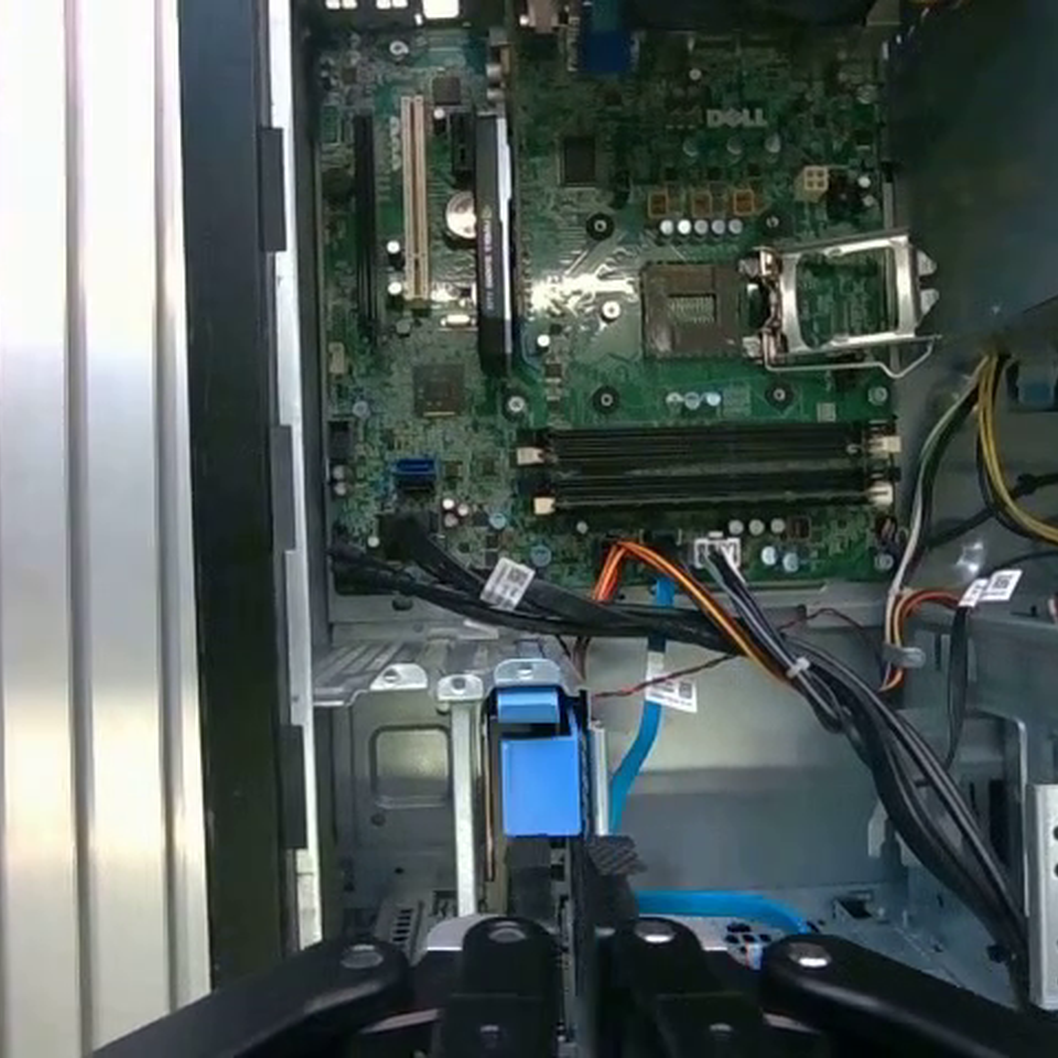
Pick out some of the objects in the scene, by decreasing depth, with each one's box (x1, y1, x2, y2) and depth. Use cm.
- green motherboard: [317, 26, 893, 586], 37.7 cm
- metal CPU socket bracket: [741, 231, 939, 366], 37.4 cm
- blue cable: [608, 577, 674, 833], 32.6 cm
- black cable bundle: [331, 520, 725, 652], 32.5 cm
- black cable bundle: [712, 555, 1027, 1001], 29.8 cm
- blue plastic latch: [500, 732, 584, 838], 23.7 cm
- blue plastic latch: [496, 688, 560, 725], 23.1 cm

